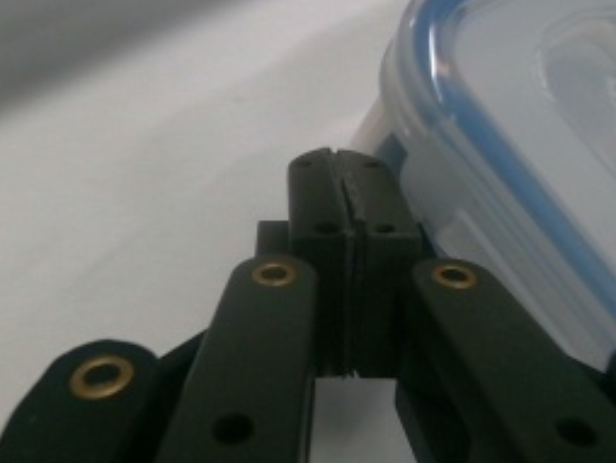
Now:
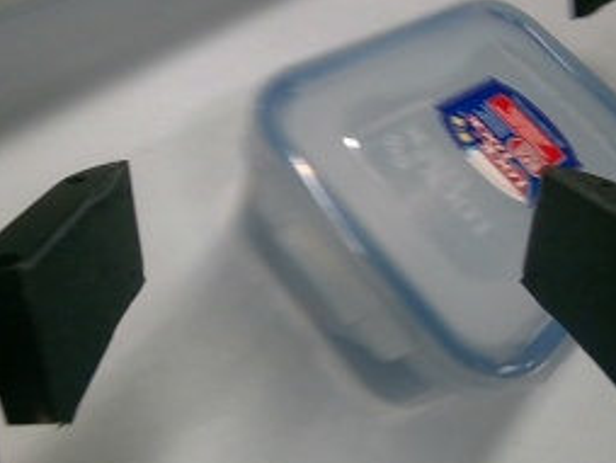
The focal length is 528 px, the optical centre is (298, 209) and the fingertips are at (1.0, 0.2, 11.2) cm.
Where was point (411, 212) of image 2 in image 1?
out of view
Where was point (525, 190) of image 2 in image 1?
out of view
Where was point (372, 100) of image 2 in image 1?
[577, 19]
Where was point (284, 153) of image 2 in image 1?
[451, 101]
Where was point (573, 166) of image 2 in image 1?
out of view
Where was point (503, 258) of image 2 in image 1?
out of view
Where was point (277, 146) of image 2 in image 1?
[440, 88]
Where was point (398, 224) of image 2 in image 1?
out of view
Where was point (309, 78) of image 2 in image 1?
out of view
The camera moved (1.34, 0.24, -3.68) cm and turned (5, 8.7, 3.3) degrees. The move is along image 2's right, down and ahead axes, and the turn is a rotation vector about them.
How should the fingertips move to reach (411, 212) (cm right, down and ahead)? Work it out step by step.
In image 1: out of view, so can't triangulate
Estimated depth ≈ 12.1 cm
Right of the camera = (x − centre x) × depth / focal length = (411 − 298) × 12.1 / 528 = 2.6 cm
Down from the camera = (y − centre y) × depth / focal length = (212 − 209) × 12.1 / 528 = 0.1 cm
Offset = (right, down, depth) − fingertips = (2.6, 0.1, 12.1) − (1.0, 0.2, 11.2) = (1.6, -0.1, 0.9) cm
Between the fingers? maybe
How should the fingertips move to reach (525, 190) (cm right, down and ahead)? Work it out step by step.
In image 1: out of view, so can't triangulate
Estimated depth ≈ 13.4 cm
Right of the camera = (x − centre x) × depth / focal length = (525 − 298) × 13.4 / 528 = 5.8 cm
Down from the camera = (y − centre y) × depth / focal length = (190 − 209) × 13.4 / 528 = -0.5 cm
Offset = (right, down, depth) − fingertips = (5.8, -0.5, 13.4) − (1.0, 0.2, 11.2) = (4.8, -0.7, 2.2) cm
Between the fingers? no
